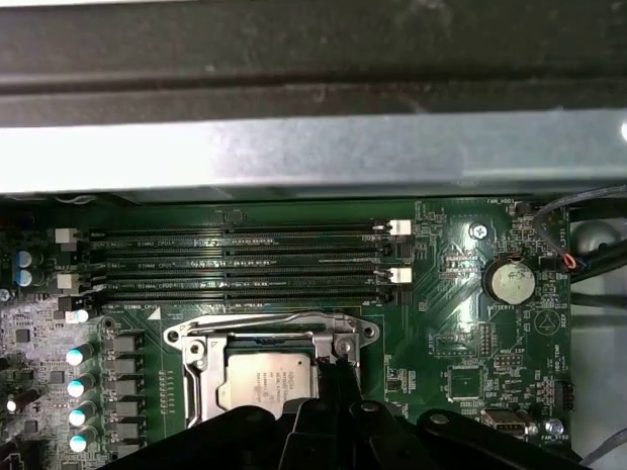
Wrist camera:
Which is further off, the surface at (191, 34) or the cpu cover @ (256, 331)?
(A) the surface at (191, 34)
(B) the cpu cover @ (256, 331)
B
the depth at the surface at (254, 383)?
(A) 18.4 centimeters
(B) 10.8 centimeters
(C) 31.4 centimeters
A
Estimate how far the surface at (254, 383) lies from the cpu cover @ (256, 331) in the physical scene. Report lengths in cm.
2.4 centimeters
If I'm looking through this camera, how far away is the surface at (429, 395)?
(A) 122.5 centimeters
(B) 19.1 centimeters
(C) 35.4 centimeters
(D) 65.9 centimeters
B
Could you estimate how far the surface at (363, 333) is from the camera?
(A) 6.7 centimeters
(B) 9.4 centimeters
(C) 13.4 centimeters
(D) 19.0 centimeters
D
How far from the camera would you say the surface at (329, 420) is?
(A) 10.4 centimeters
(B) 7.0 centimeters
A
